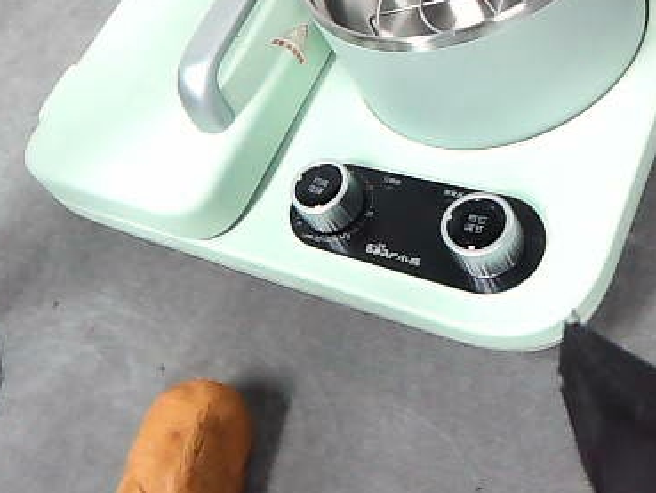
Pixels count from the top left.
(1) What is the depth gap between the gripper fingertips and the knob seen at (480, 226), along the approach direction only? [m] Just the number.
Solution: 0.217
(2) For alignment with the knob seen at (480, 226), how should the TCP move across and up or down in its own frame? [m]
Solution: 0.089 to the right and 0.084 down
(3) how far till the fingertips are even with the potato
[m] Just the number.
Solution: 0.196
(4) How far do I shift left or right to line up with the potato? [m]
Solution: 0.045 to the left
